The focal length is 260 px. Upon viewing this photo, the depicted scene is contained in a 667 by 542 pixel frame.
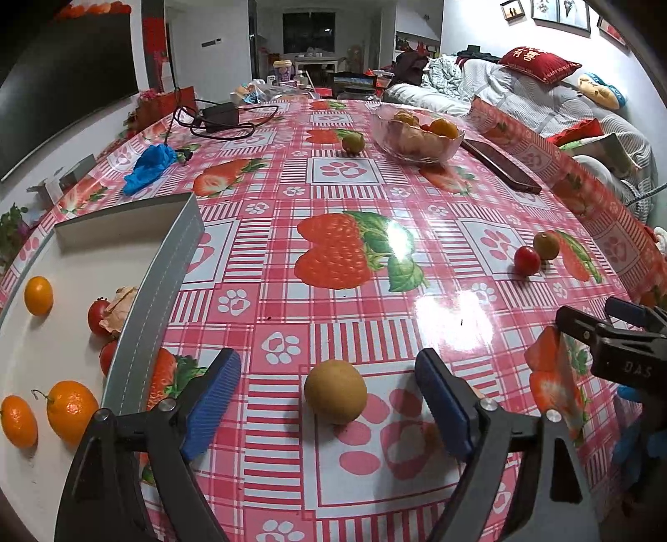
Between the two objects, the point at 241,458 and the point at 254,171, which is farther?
the point at 254,171

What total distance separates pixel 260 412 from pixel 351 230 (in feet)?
0.438

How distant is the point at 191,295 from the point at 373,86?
1.039m

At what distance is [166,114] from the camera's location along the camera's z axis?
1.560 m

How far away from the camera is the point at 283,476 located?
0.274 feet

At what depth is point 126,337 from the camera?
0.087m

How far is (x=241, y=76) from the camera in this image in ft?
9.918

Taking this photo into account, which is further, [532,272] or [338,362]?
[532,272]

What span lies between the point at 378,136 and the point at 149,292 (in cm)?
28.4

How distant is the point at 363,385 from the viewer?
0.092 meters

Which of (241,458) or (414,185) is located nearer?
(241,458)

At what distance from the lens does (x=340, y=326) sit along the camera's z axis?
0.132 meters

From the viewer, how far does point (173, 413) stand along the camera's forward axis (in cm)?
6.4

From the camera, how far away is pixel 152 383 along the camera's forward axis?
10.5 centimetres

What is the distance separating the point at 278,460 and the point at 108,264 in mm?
199

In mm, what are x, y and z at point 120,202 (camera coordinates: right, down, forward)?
(-258, -102, 230)

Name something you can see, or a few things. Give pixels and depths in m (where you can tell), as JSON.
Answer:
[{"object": "blue glove", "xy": [149, 167], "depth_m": 0.263}, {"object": "tan round fruit", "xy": [335, 390], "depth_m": 0.086}, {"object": "white tray", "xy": [74, 267]}]

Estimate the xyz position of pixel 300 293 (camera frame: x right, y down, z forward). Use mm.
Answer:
(-15, 5, 145)
